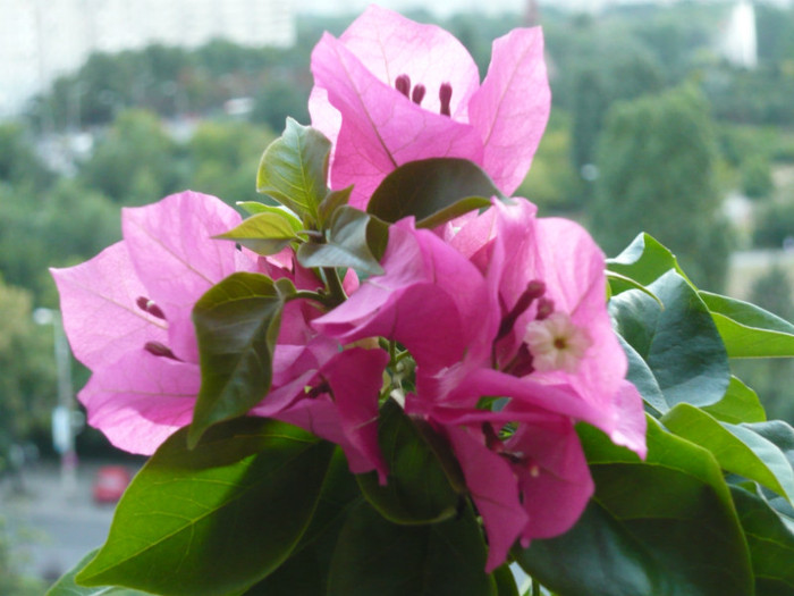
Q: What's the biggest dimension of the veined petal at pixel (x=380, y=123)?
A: 0.043 metres.
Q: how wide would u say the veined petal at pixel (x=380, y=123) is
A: 0.026 metres.
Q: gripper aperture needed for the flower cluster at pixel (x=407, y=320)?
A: 0.120 metres.
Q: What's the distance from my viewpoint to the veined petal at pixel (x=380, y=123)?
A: 0.324 metres.
